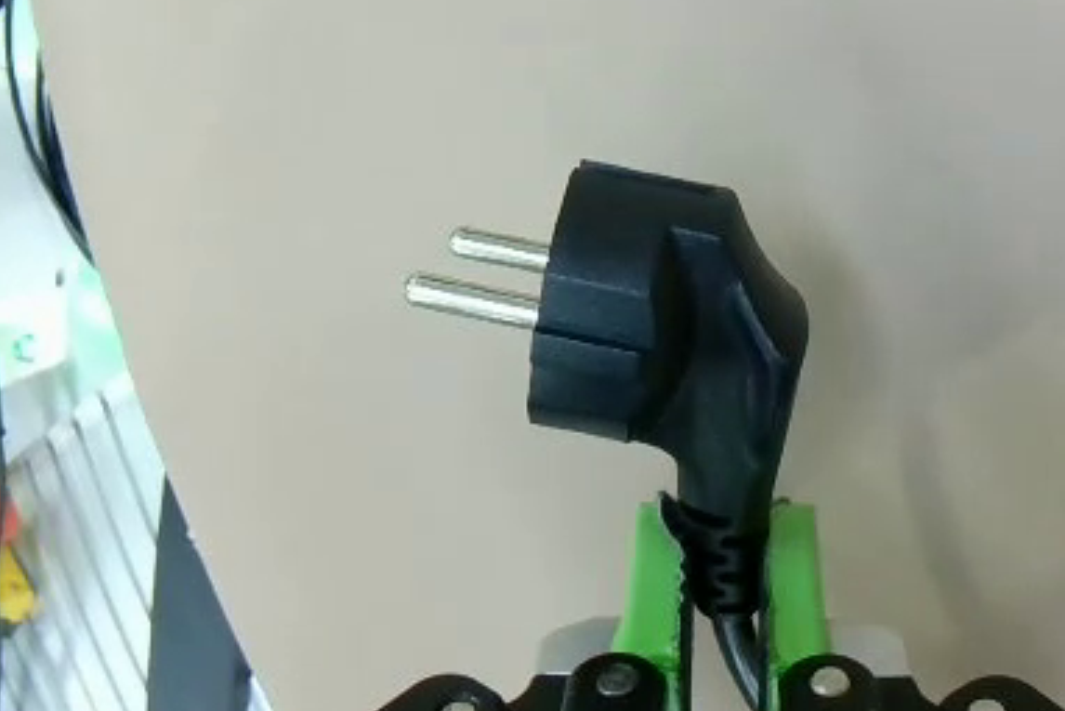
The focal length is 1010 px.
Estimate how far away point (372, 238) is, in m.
0.240
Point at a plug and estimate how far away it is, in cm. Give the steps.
Position in the image: (670, 335)
Endpoints: (593, 434), (771, 266)
Size in pixels = √((771 - 593)² + (434 - 266)²) = 245 px
Real size ≈ 2.9 cm
Depth = focal length × real size / size in pixels = 1010 × 2.9 / 245 = 12.0 cm
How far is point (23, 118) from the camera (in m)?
0.399
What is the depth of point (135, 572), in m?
0.461
